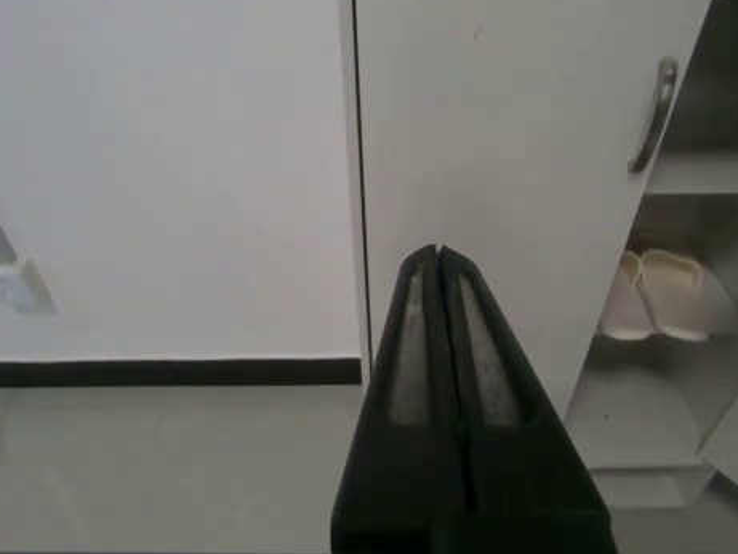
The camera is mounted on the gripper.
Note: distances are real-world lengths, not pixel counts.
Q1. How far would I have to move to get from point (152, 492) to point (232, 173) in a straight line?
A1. 23 inches

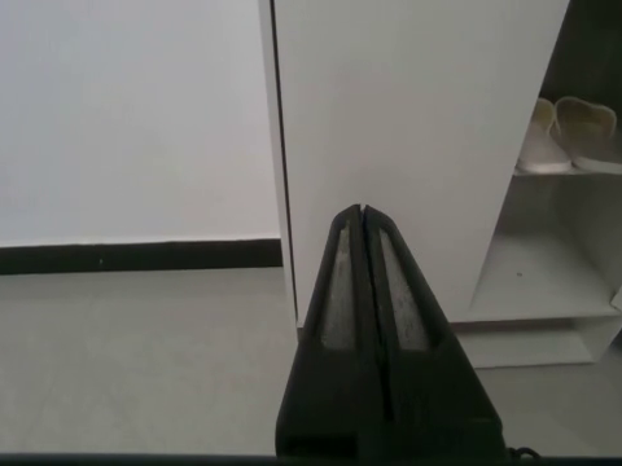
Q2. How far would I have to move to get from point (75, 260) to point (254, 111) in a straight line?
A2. 20 inches

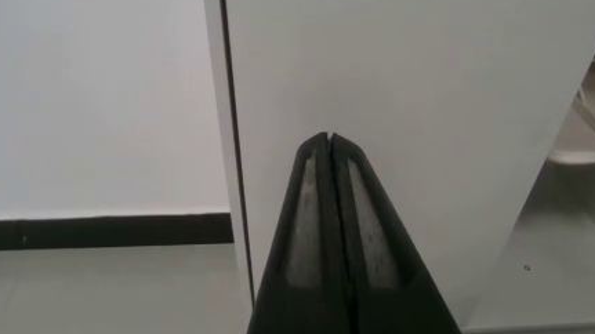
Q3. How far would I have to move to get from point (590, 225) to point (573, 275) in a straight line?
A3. 4 inches

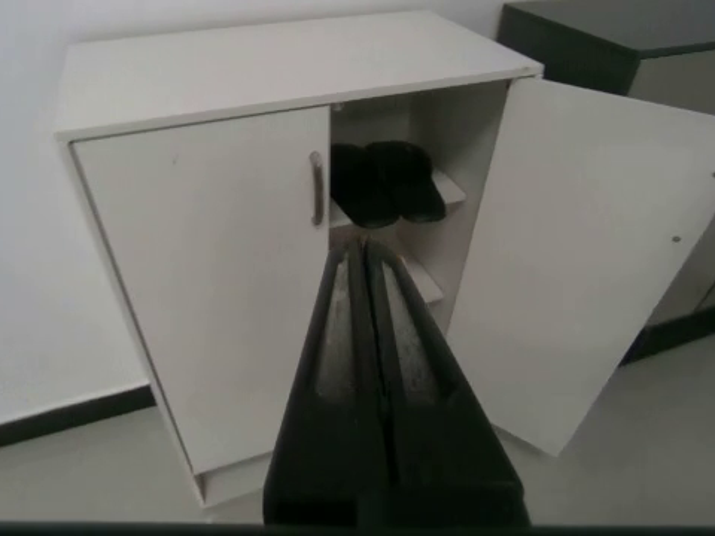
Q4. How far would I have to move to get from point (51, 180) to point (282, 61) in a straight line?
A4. 17 inches

